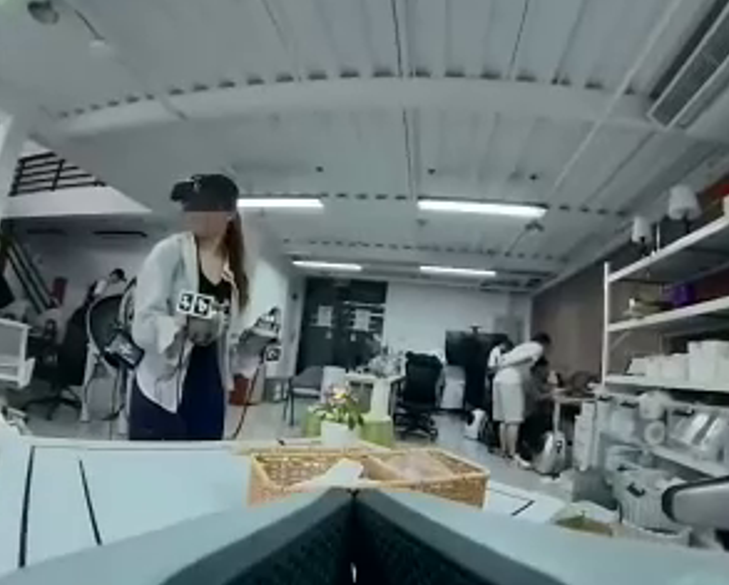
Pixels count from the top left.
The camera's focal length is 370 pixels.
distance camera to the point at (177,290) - 1.14 meters.
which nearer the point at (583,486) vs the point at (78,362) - The point at (583,486).
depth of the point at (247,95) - 2.63 meters.
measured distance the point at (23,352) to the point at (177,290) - 2.59 meters.
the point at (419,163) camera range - 3.65 meters.
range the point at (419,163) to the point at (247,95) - 1.77 meters.
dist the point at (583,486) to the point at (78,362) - 4.76 meters.
